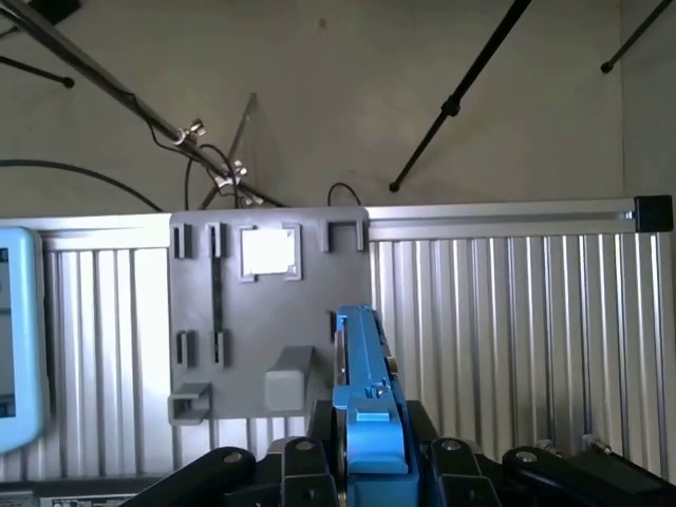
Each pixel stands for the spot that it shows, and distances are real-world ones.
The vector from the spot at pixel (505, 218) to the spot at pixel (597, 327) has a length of 15 centimeters.
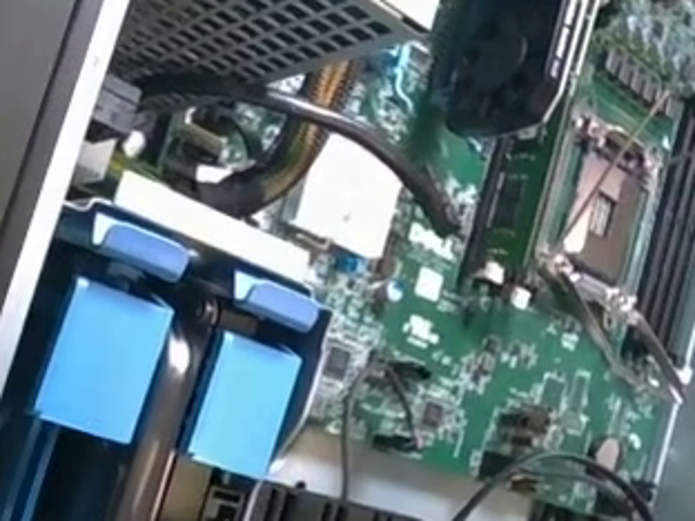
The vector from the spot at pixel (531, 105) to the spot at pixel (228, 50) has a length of 14 centimeters.
